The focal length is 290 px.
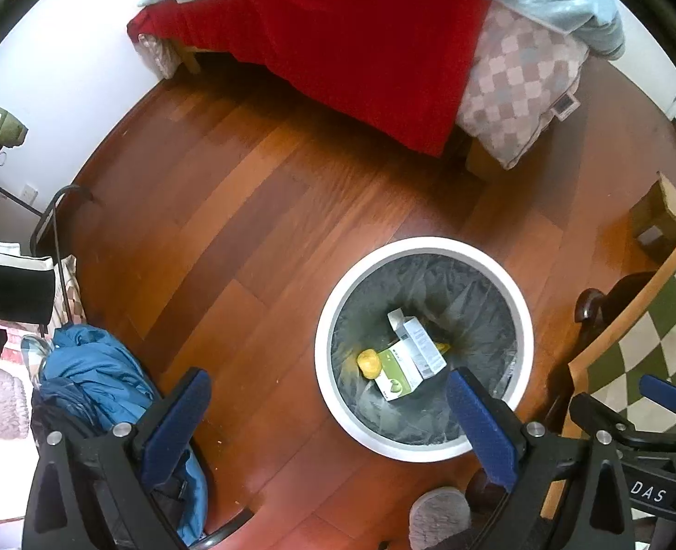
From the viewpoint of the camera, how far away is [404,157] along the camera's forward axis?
2.146 feet

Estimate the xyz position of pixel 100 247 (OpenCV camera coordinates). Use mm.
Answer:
(-822, -107, 727)

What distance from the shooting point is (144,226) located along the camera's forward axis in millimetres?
713

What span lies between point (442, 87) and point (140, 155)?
3.456 ft

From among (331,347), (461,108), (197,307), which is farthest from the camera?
(197,307)

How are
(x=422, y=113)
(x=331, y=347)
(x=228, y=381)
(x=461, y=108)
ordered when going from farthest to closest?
(x=228, y=381) → (x=422, y=113) → (x=461, y=108) → (x=331, y=347)

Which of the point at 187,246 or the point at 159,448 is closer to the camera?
the point at 159,448

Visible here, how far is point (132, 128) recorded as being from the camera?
921 millimetres

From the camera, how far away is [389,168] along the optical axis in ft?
2.129

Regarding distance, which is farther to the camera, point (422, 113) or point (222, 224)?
point (222, 224)

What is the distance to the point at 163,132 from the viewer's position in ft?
2.798

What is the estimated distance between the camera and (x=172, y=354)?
57.8 cm

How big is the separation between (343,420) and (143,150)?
116.1 cm

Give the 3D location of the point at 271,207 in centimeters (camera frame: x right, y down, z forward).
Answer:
(-16.0, -16.5, 65.9)

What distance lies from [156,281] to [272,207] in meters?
0.369

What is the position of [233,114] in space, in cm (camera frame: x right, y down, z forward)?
(-34.9, -54.8, 80.3)

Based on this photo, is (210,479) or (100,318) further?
(100,318)

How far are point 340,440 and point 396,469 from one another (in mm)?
128

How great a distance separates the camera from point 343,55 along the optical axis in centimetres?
45.6

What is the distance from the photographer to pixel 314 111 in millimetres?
746

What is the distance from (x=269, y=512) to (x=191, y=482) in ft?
0.595

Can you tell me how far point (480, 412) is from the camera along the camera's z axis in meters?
0.080

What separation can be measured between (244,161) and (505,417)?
81.0cm
